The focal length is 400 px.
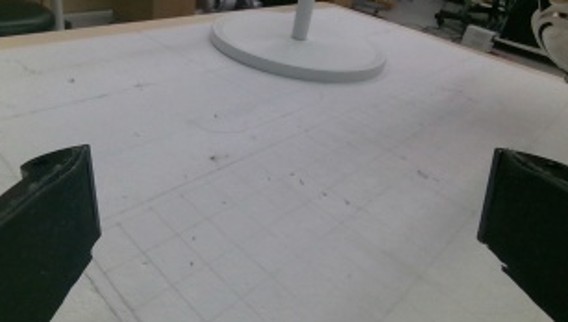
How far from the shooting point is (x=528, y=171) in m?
0.081

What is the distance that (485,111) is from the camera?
1.374 feet

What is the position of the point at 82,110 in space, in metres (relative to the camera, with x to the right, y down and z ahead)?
(-0.149, -0.037, 0.281)

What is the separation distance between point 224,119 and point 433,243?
0.554 feet

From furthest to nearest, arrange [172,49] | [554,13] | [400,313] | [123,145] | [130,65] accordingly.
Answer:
1. [172,49]
2. [130,65]
3. [554,13]
4. [123,145]
5. [400,313]

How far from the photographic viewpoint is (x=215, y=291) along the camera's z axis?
0.178 metres

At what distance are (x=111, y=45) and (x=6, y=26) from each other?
0.776m

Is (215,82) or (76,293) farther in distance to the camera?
(215,82)

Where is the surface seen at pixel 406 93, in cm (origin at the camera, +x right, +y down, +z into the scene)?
(12.4, -7.0, 42.3)

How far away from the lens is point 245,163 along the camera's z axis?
264mm

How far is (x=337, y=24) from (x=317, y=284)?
48.2 cm

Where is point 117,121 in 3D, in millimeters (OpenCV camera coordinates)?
(-120, -29, 278)

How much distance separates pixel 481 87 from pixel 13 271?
51.2 cm

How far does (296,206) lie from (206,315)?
89mm

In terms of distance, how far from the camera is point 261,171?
0.856 feet

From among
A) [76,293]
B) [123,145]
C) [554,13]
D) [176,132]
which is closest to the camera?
[76,293]

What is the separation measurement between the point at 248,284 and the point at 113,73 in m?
0.249

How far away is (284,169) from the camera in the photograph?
267 millimetres

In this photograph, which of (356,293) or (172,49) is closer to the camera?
(356,293)

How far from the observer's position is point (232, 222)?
0.708ft

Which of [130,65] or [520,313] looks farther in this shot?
[130,65]

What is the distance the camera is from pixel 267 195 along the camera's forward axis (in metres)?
0.242

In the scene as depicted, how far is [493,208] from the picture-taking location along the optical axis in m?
0.091
